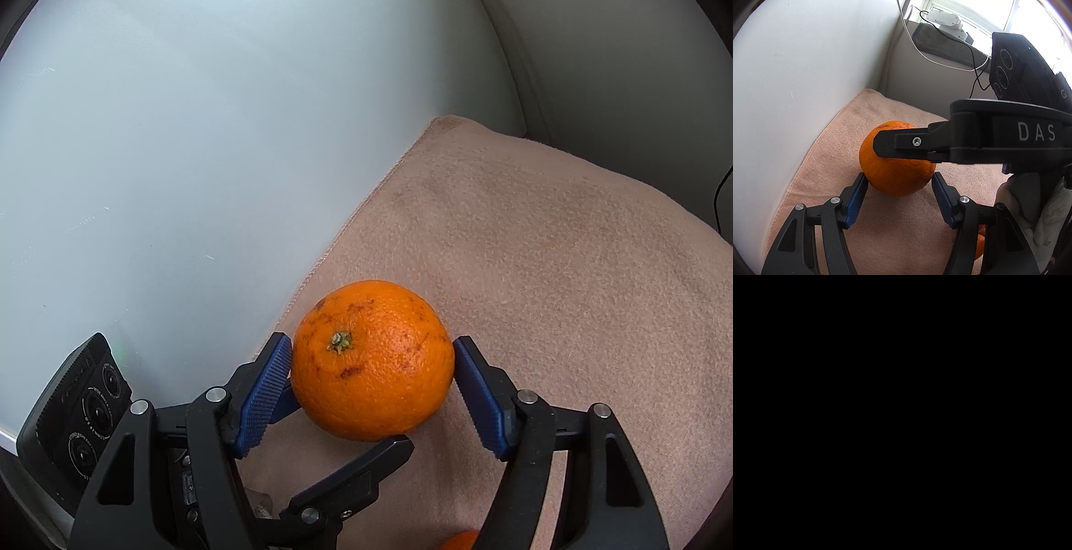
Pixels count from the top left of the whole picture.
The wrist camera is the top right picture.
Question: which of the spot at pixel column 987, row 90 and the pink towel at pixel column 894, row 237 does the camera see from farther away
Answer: the spot at pixel column 987, row 90

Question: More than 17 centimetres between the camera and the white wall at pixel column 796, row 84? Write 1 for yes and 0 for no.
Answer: 0

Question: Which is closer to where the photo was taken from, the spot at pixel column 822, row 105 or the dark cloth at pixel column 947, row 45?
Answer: the spot at pixel column 822, row 105

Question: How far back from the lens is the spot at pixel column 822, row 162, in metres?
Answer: 0.124 metres

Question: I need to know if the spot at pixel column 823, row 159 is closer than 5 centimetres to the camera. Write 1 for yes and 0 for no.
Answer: 0

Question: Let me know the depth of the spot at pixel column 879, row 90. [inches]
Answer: 15.7 inches

